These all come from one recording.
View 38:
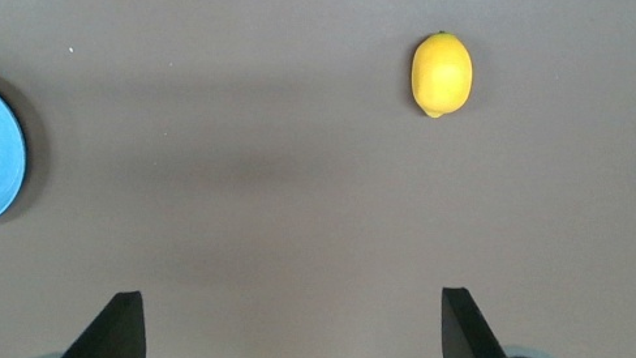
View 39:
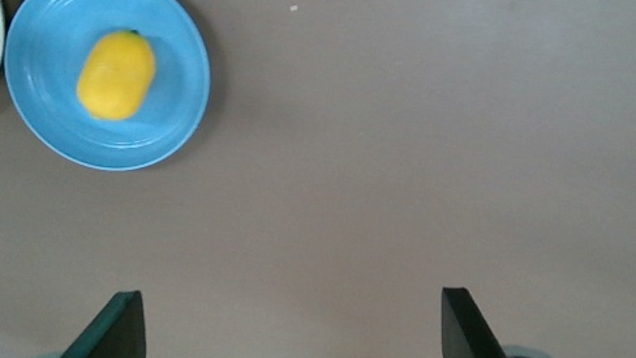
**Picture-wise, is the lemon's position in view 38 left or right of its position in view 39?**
right

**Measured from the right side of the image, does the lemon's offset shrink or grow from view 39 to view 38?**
shrink

